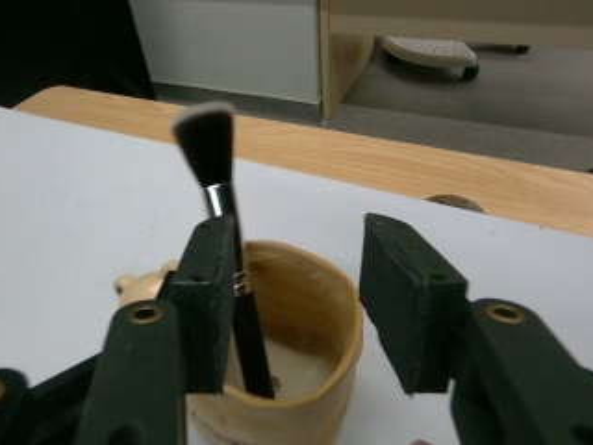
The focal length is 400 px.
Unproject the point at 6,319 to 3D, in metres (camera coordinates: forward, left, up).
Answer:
(0.241, 0.185, -0.062)

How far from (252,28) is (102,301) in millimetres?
1340

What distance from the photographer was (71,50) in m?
1.262

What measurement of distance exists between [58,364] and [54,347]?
1.3 centimetres

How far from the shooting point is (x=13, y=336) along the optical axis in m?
0.232

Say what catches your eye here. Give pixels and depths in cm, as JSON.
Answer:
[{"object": "makeup brush", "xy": [219, 203], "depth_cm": 15.2}, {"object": "tan cup", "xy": [327, 306], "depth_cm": 17.4}]

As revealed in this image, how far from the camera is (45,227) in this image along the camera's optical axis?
11.88 inches

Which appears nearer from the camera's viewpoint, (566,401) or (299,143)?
(566,401)

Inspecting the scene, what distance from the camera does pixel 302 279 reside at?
174 millimetres

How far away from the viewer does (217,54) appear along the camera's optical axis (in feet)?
4.878

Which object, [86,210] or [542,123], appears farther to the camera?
[542,123]

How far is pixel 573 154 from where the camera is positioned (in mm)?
1329

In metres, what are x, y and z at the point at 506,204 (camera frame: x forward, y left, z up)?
(0.317, -0.158, 0.013)

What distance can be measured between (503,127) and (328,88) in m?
0.618

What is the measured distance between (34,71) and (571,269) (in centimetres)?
144.2

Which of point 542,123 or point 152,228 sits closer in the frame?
point 152,228

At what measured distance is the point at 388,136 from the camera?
1.453m

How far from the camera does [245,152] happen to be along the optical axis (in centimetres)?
38.3
